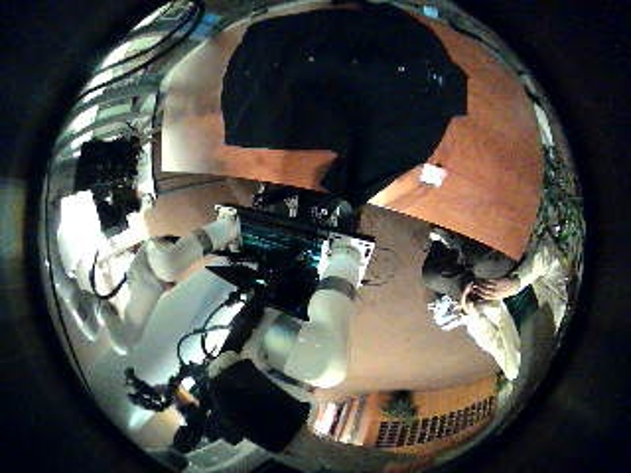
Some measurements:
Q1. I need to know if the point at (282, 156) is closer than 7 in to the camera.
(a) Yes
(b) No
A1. b

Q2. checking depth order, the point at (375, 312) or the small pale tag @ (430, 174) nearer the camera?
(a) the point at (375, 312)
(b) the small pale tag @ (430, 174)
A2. b

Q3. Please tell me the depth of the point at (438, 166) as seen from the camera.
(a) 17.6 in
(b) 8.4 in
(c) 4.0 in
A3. b

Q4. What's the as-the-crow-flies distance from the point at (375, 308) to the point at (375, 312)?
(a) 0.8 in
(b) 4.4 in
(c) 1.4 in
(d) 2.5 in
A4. d

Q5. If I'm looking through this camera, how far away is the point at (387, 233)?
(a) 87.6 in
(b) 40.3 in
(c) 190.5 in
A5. b

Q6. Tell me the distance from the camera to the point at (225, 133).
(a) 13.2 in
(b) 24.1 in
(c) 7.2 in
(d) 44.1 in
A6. a

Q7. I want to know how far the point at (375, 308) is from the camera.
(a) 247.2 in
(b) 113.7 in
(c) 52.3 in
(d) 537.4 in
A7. c

